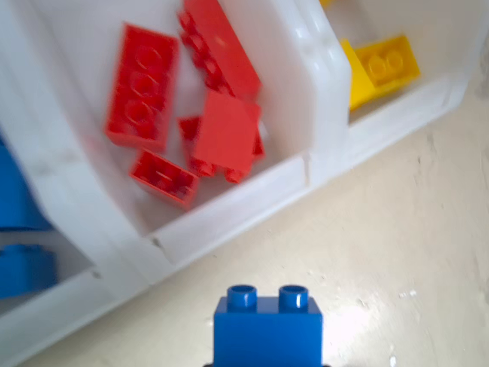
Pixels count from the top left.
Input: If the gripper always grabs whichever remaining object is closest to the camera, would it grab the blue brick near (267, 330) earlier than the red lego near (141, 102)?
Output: Yes
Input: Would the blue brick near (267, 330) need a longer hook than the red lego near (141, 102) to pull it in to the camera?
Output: No
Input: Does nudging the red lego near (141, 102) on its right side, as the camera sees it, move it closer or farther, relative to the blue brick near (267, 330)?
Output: Farther
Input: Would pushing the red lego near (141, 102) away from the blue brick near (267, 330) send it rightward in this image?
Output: No
